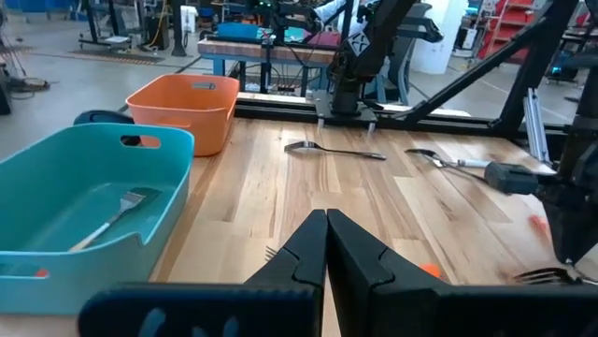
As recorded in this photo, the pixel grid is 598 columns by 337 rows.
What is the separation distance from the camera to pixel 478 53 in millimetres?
5180

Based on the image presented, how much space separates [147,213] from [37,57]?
212.68 inches

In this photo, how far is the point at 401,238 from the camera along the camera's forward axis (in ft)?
1.134

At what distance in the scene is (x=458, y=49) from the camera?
5.308 m

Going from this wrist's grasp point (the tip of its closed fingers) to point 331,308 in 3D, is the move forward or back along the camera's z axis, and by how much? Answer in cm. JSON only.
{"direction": "forward", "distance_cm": 14.7}

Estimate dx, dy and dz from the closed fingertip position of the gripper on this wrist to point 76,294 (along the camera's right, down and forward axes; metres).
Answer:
(-0.172, 0.069, 0.106)

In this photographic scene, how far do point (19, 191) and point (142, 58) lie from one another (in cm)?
518.9

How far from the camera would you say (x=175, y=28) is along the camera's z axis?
4.922 metres

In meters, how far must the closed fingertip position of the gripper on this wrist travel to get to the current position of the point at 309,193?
0.300

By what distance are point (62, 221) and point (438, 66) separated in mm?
5818

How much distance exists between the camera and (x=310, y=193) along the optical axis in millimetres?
409

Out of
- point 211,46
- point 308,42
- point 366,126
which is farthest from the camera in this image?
point 308,42

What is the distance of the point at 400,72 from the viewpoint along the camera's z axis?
2.046m

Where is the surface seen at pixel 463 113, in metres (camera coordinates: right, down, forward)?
(0.407, -0.143, 0.752)

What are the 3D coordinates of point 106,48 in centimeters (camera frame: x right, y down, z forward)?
(-320.1, -201.6, 492.2)

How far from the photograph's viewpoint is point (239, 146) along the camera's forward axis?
0.514 metres

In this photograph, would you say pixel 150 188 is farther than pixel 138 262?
Yes

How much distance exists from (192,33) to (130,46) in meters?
1.030

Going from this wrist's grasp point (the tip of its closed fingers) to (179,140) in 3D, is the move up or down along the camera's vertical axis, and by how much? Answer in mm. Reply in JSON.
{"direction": "up", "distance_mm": 55}

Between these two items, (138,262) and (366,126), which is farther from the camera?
(366,126)

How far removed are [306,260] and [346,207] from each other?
1.072 ft

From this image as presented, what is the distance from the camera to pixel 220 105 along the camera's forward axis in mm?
600

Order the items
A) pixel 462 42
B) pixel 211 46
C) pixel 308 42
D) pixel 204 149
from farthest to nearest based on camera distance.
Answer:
pixel 462 42 → pixel 308 42 → pixel 211 46 → pixel 204 149

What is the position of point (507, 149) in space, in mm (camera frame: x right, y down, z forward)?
(422, -44, 613)

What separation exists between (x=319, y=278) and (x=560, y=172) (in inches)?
14.20

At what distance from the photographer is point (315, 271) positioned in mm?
63

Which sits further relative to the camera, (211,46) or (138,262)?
(211,46)
